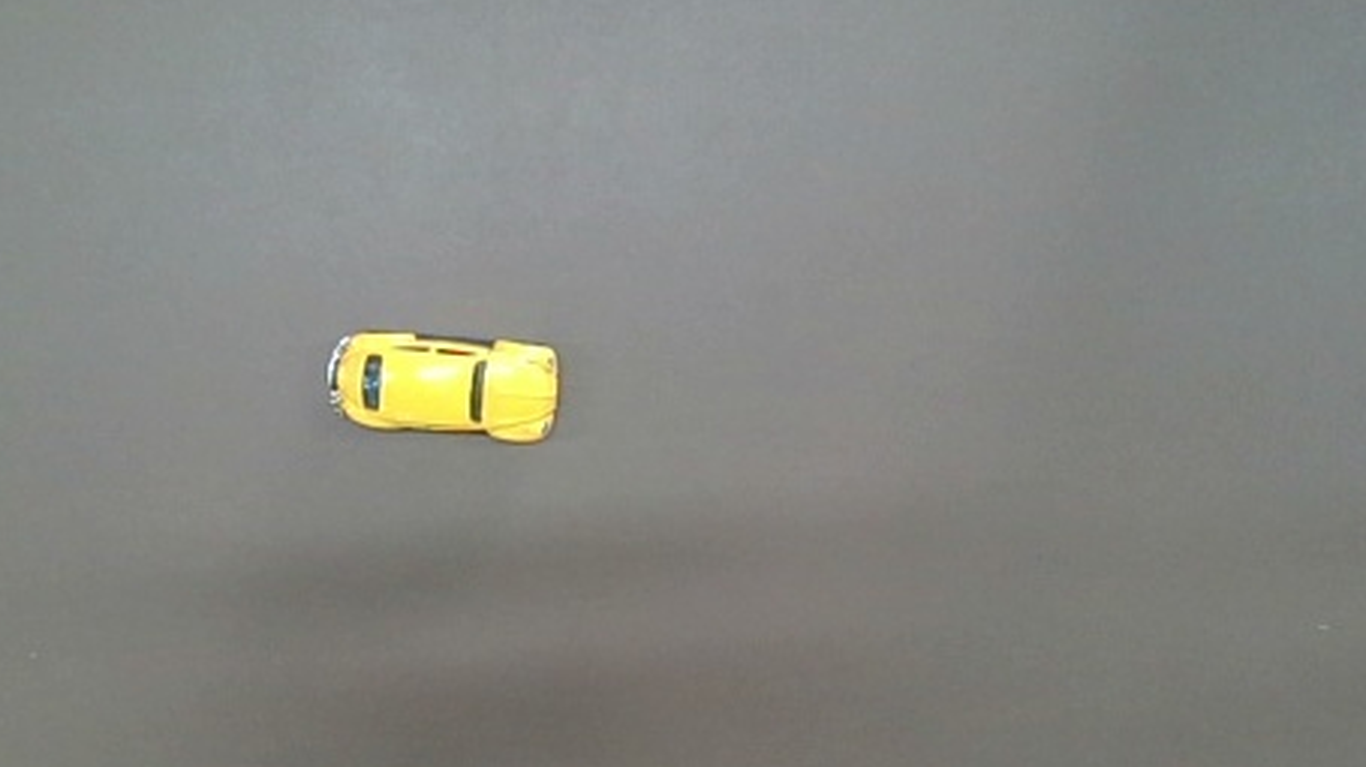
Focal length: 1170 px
the yellow beetle car @ (x=392, y=383) aperture needed ... 1.8 in.
the yellow beetle car @ (x=392, y=383) overall length ... 4.4 in.
the yellow beetle car @ (x=392, y=383) distance from viewpoint ... 21.6 in.
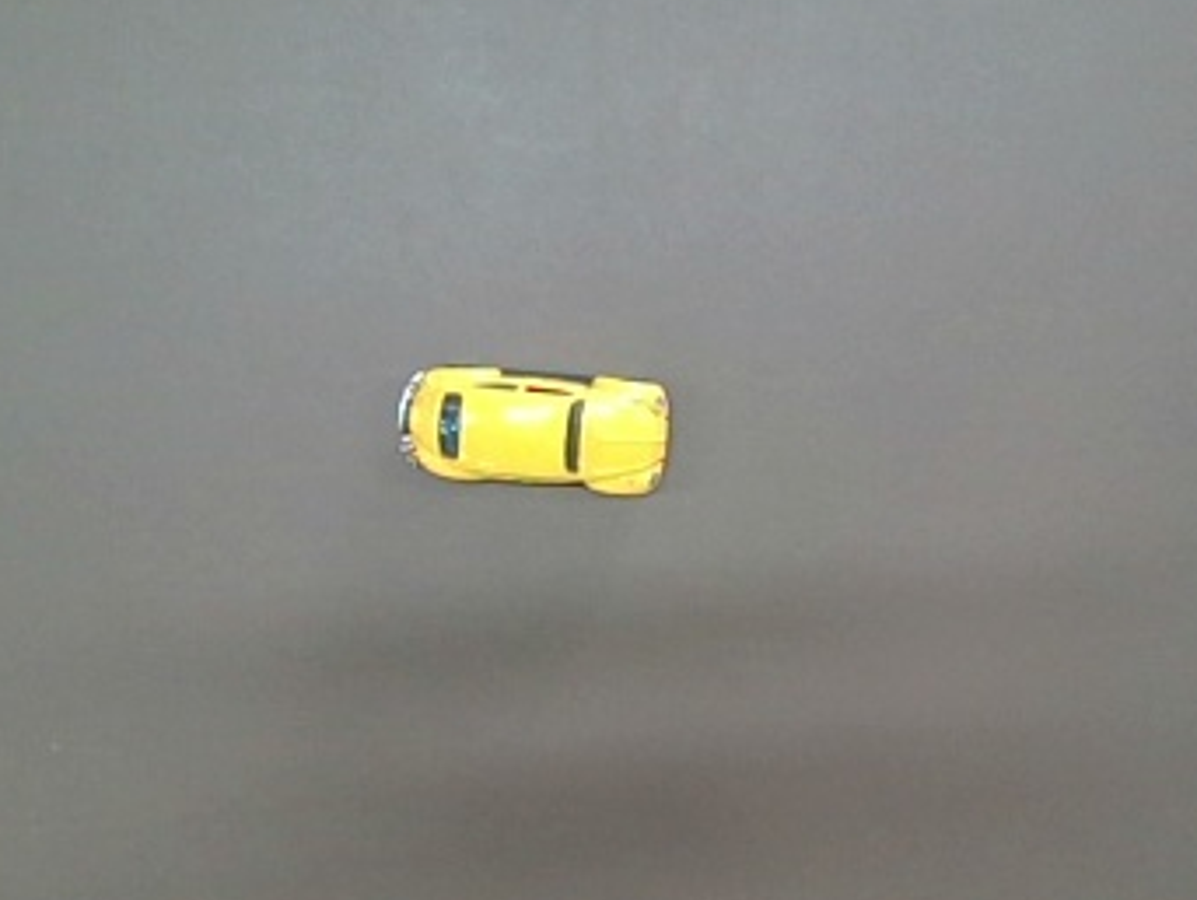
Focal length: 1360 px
the yellow beetle car @ (x=474, y=418) distance from viewpoint ... 21.5 in.
